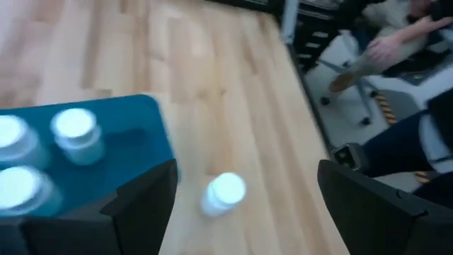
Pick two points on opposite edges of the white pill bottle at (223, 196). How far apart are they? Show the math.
True size ≈ 3.8 cm
Endpoints: (211, 181), (232, 208)
Size in pixels = √((232 - 211)² + (208 - 181)²) = 34 px
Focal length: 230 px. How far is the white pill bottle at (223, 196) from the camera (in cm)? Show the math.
Distance = focal length × true size / size in pixels = 230 × 3.8 / 34 = 25.7 cm
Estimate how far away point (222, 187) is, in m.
0.257
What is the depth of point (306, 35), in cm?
69.0
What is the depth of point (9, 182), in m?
0.194
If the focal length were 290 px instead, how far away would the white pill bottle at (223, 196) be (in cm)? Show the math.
Distance = focal length × true size / size in pixels = 290 × 3.8 / 34 = 32.4 cm
